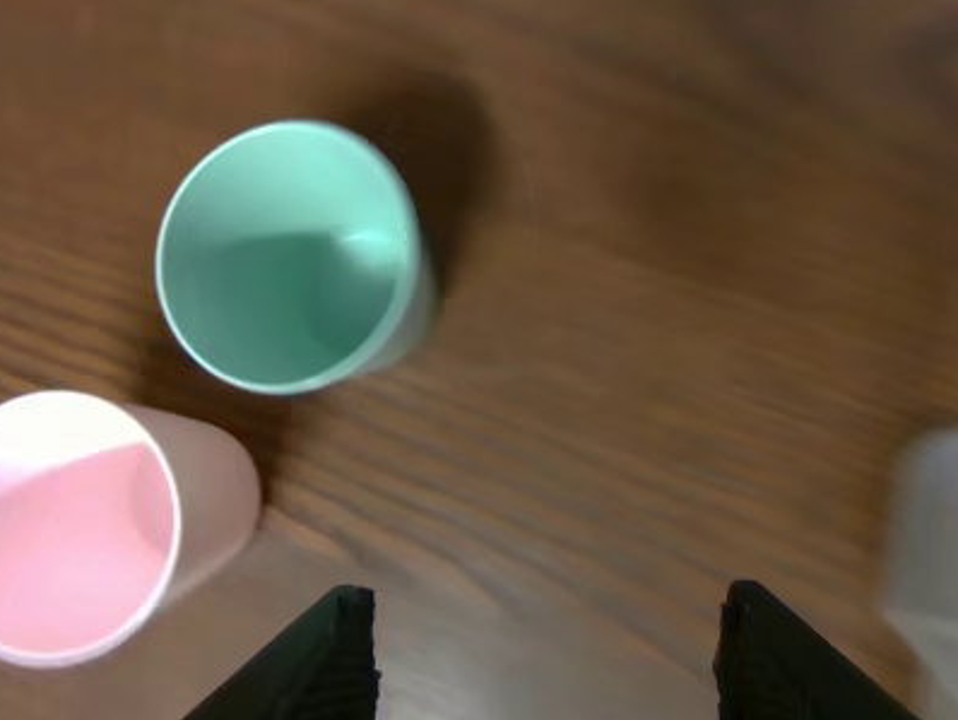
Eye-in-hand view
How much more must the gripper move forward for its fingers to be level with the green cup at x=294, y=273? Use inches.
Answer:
8.1 inches
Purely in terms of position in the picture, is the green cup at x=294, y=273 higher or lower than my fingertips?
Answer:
Higher
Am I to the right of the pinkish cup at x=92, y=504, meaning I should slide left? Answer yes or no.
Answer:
Yes
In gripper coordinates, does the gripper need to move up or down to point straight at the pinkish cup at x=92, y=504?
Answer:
Down
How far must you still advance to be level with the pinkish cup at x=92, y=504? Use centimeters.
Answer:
15.8 centimeters
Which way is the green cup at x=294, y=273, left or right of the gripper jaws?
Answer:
Left
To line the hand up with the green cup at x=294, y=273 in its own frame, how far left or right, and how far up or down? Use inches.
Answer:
3.5 inches to the left / 1.3 inches down
